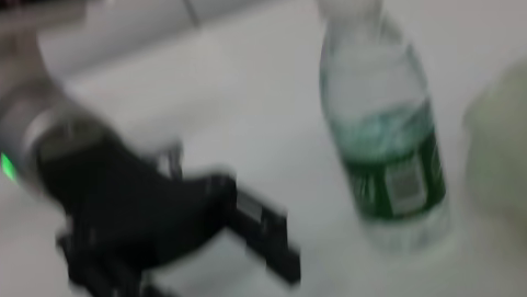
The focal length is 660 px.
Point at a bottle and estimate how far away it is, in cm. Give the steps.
Pixel: (376, 103)
Opposite edges: (327, 120), (430, 100)
Span in pixels = sqrt((430 - 327)**2 + (120 - 100)**2) = 105 px
Physical span ~ 5.7 cm
Depth = focal length * physical span / span in pixels = 660 * 5.7 / 105 = 35.8 cm
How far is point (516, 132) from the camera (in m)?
0.425
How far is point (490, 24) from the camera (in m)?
0.599
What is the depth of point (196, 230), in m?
0.326
